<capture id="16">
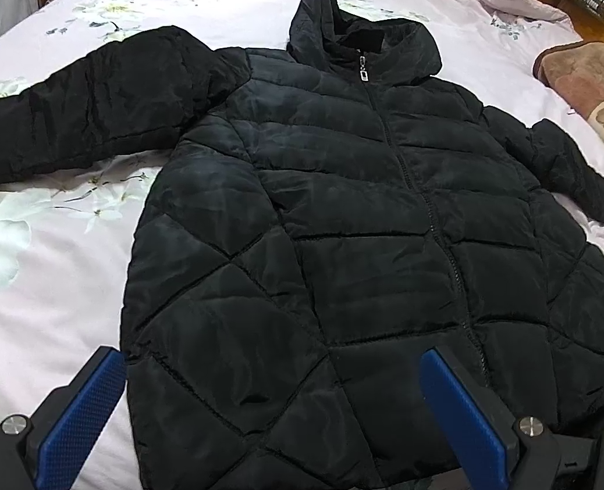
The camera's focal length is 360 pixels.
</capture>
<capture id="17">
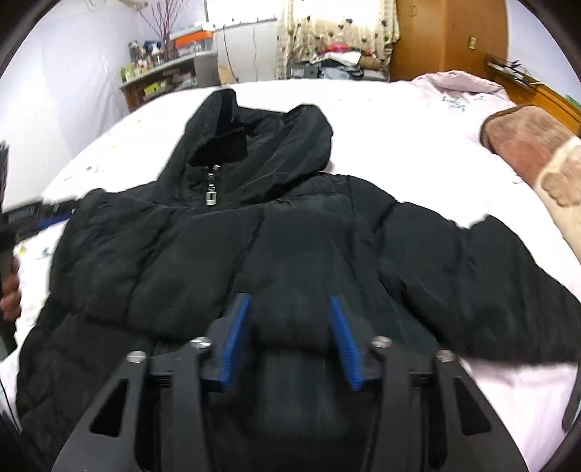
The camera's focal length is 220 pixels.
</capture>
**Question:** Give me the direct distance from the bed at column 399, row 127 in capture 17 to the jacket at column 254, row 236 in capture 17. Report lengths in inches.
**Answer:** 18 in

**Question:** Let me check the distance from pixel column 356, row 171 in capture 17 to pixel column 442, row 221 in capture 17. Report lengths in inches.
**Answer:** 6 in

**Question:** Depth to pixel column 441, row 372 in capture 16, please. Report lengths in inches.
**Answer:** 4 in

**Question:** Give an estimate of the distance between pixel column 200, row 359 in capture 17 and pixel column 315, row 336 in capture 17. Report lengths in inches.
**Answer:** 4 in

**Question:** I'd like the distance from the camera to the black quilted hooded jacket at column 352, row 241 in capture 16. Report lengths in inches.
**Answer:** 10 in

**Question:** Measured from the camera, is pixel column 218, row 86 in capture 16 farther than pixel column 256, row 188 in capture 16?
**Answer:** yep

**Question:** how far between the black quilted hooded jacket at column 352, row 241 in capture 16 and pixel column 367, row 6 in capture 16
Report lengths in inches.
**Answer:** 34 in

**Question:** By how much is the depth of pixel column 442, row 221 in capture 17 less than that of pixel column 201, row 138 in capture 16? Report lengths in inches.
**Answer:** 3 in

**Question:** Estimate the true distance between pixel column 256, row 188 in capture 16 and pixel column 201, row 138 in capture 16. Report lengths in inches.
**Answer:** 3 in

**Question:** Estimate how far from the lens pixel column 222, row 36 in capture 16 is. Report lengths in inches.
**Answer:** 21 in

